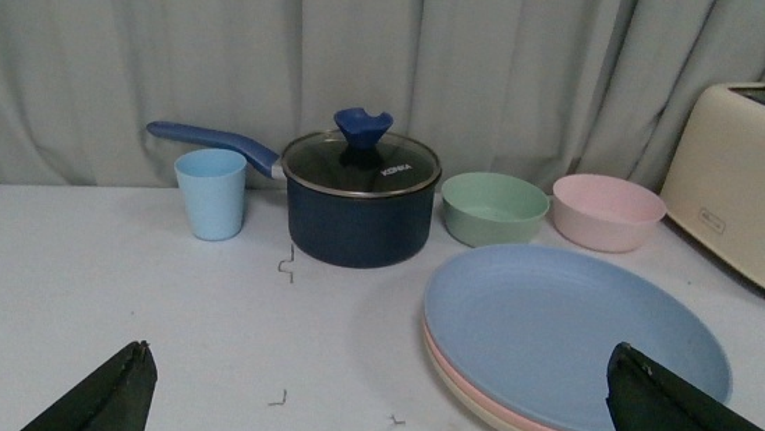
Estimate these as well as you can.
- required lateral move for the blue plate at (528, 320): right
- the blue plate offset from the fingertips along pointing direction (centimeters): 31
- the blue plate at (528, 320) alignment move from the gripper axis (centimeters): 18 to the right, 25 down
